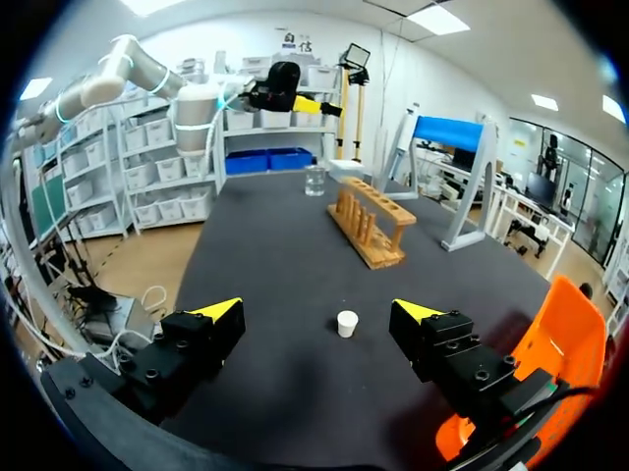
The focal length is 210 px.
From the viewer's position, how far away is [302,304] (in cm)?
25.1

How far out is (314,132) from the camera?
93.79 inches

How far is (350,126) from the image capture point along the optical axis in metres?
2.390

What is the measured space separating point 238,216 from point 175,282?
4.035ft

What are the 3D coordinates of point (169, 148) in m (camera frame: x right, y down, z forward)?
(-1.763, -0.960, 1.842)

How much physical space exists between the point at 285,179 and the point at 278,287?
23.27 inches

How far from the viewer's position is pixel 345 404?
136mm

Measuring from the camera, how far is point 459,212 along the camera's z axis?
0.340 metres

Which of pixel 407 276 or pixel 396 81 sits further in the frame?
pixel 396 81

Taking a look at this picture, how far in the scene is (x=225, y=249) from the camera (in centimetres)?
34.9

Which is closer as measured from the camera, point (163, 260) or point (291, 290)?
point (291, 290)

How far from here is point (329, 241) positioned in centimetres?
38.8

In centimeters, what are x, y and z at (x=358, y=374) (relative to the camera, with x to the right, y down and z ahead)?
(3.9, 14.2, 16.5)

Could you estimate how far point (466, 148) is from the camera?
32.3 centimetres

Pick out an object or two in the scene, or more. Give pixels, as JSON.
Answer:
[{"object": "beaker", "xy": [314, 180]}]

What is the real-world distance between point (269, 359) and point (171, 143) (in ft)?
6.929

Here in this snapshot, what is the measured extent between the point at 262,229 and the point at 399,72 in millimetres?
3170

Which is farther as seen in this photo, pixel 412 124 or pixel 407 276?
pixel 412 124
